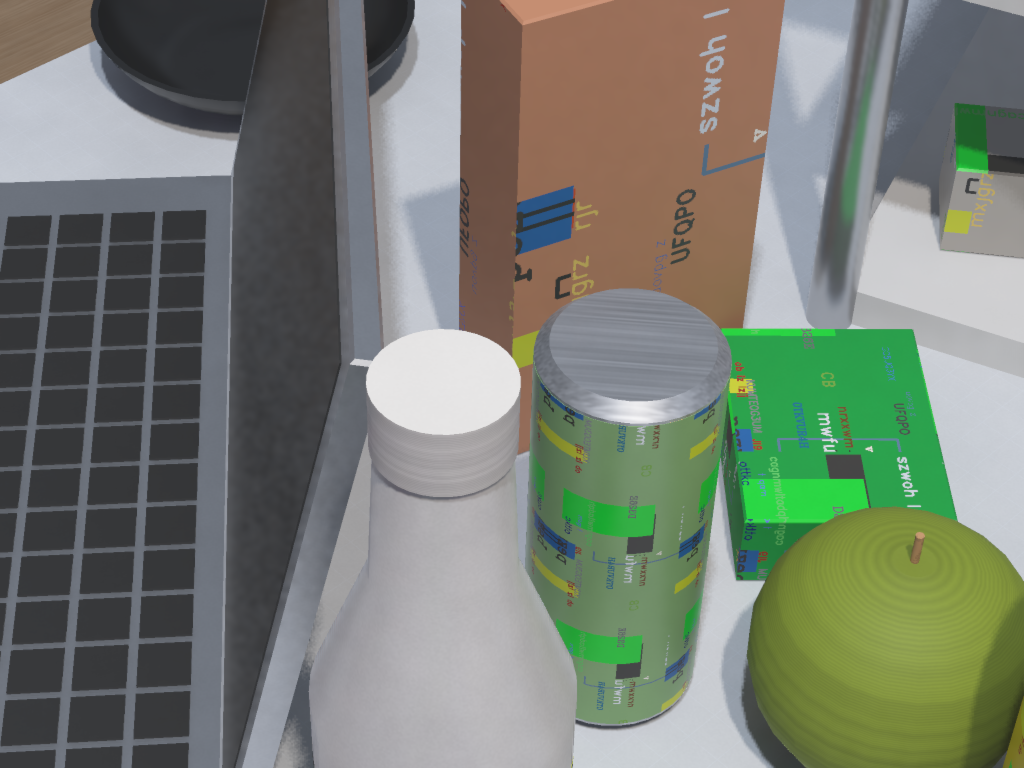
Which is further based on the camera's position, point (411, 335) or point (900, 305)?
point (900, 305)

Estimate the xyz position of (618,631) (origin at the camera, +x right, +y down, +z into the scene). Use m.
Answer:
(0.030, 0.070, 0.608)

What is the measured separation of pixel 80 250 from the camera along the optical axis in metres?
0.78

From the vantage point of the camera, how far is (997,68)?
87.2 centimetres

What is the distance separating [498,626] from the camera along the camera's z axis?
17.48 inches

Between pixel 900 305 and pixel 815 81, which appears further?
pixel 815 81

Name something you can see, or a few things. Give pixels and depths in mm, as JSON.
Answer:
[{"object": "can", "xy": [625, 491], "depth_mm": 568}]

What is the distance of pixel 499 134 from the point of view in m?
0.64

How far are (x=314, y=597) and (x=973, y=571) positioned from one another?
0.19 meters

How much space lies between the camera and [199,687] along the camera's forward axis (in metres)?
0.63

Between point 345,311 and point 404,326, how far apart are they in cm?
28.9

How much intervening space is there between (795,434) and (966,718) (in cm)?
14.2

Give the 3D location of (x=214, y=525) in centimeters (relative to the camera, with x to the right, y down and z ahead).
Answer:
(-9.5, 4.5, 68.2)

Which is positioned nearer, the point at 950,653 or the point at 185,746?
the point at 950,653

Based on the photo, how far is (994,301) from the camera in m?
0.77

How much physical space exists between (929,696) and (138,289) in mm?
332

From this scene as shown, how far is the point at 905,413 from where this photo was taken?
2.307ft

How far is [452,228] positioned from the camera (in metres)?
0.81
